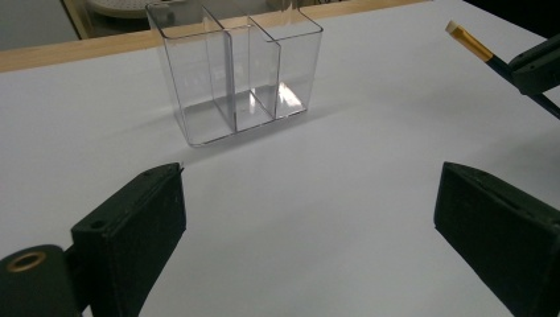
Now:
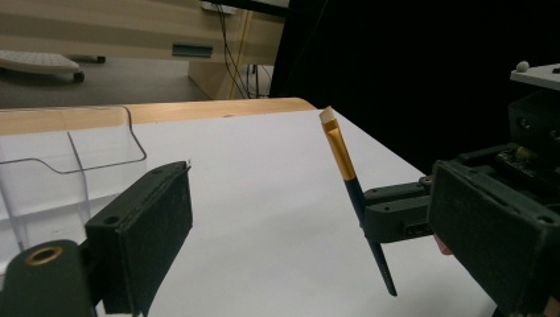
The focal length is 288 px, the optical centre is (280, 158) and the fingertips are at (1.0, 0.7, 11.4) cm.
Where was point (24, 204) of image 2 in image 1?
[238, 82]
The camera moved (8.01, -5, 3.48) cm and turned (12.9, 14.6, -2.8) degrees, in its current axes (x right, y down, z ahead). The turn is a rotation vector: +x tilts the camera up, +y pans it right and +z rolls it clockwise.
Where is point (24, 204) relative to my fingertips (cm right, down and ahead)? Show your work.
In image 1: (238, 82)
Lens distortion: small
Without the rotation = (238, 82) rotated by (-12.9, -14.6, 2.8) degrees = (164, 142)
Disparity in x = 164 - 24 = 140 px
Pixels from centre = 164 - 280 = -116 px
Depth = (focal length * move right - pixels from centre * move ahead) / disparity = (288 * 8.01 - (-116) * 3.48) / 140 = (2306.88 - (-403.68)) / 140 = 2710.56 / 140 = 19.4 cm
Right of the camera ~ -17.5 cm
Down from the camera ~ 3.1 cm
From the fingertips = (right, down, depth) - fingertips = (-17.5, 3.1, 19.4) - (1.0, 0.7, 11.4) = (-18.5, 2.4, 8.0) cm
Would closing now pinch that exact spot? no
